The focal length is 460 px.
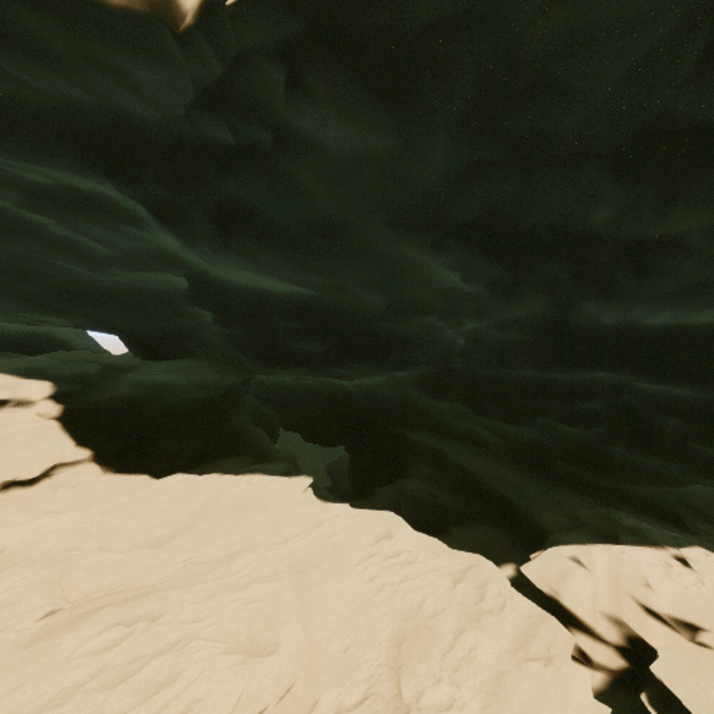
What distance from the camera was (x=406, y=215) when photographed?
705 centimetres

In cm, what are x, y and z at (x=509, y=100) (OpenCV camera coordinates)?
(186, -312, 522)

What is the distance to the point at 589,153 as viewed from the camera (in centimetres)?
570

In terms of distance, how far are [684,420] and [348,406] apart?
9978 millimetres

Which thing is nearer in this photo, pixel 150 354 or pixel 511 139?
pixel 511 139

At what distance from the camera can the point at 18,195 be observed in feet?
28.8

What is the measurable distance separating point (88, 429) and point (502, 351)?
8.11 m

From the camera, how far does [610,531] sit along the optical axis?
9.38m

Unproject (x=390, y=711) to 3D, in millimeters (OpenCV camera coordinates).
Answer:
(228, 2239, 3152)

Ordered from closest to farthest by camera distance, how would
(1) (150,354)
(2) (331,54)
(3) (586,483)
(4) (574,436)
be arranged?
(2) (331,54) → (4) (574,436) → (3) (586,483) → (1) (150,354)

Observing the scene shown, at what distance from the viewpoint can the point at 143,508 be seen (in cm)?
729

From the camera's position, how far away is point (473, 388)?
11525 mm

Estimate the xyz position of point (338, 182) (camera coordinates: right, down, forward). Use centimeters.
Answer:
(-27, -266, 681)

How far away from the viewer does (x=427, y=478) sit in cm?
1250

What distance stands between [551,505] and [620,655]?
421cm

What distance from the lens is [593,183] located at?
6.04m

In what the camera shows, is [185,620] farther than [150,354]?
No

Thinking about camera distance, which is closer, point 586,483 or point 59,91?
point 59,91

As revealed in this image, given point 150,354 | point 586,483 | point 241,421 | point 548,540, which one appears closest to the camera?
point 548,540

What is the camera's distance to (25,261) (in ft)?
36.9

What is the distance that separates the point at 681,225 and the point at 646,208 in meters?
0.59

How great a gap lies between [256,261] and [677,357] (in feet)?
25.7

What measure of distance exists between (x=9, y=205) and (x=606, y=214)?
10882 millimetres
